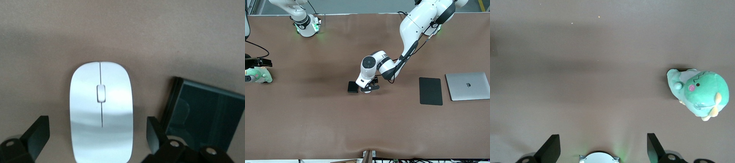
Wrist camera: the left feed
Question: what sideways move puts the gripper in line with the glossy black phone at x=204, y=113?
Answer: Maybe 10.4 cm to the right.

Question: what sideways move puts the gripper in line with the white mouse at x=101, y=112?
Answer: Looks like 0.3 cm to the right.

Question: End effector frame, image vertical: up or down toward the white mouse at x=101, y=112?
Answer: Shift up, then it points at the white mouse at x=101, y=112.

